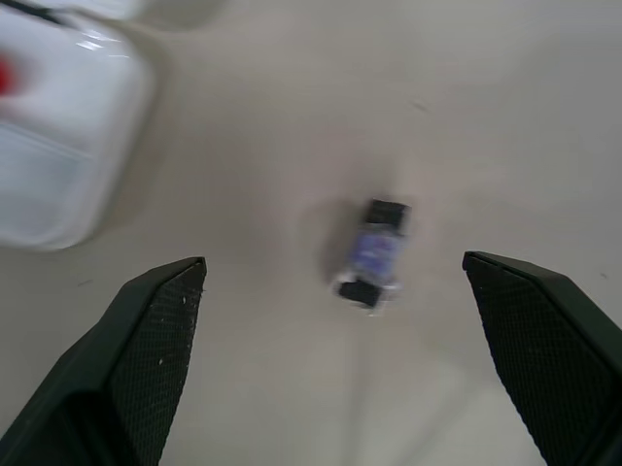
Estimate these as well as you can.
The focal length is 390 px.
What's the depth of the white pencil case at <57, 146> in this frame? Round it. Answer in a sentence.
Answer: From the look of it, the white pencil case at <57, 146> is 16 cm from the camera.
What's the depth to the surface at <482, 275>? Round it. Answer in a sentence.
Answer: Along the camera's viewing axis, the surface at <482, 275> is 10 cm out.
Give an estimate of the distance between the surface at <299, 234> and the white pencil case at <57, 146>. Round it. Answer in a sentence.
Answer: A straight line from the surface at <299, 234> to the white pencil case at <57, 146> would be 11 cm long.
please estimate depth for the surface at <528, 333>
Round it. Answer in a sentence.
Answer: The surface at <528, 333> lies at roughly 8 cm from the camera.
